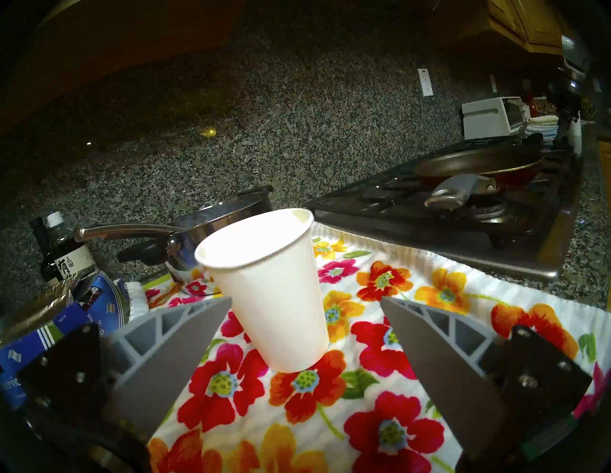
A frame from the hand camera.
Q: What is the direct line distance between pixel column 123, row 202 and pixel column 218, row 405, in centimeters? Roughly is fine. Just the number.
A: 49
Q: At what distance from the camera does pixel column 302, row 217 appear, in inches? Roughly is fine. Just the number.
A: 6
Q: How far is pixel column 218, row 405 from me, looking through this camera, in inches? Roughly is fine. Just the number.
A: 6
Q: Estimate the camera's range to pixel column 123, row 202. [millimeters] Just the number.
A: 453
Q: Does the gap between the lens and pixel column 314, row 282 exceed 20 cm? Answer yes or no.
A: No
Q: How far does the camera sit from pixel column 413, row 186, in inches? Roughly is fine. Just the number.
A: 18
